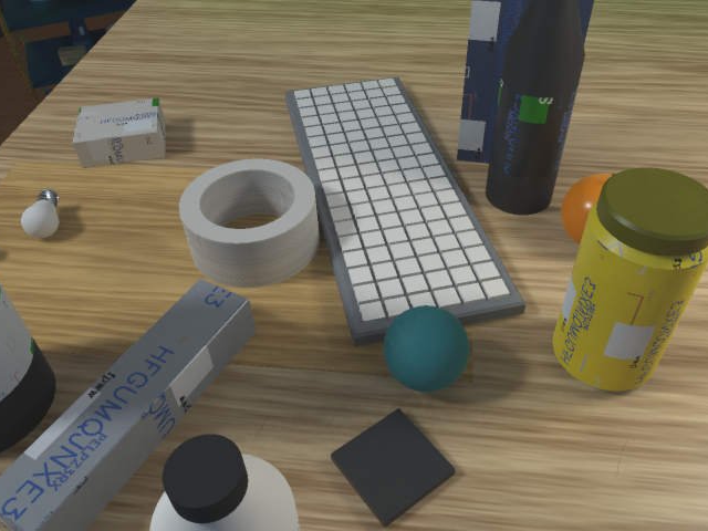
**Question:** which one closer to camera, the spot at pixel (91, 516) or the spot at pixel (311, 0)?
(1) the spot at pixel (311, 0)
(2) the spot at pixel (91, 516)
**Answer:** (2) the spot at pixel (91, 516)

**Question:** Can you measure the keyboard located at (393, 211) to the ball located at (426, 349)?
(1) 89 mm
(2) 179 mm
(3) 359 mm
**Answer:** (2) 179 mm

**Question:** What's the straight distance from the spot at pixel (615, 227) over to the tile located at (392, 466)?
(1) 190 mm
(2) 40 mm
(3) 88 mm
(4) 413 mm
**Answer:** (1) 190 mm

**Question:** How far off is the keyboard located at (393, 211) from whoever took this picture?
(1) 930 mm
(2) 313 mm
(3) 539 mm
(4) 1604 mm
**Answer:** (3) 539 mm

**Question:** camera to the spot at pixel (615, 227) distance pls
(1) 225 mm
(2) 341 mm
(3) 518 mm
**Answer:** (2) 341 mm

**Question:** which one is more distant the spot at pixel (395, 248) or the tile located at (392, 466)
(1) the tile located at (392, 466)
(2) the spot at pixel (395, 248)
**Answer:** (2) the spot at pixel (395, 248)

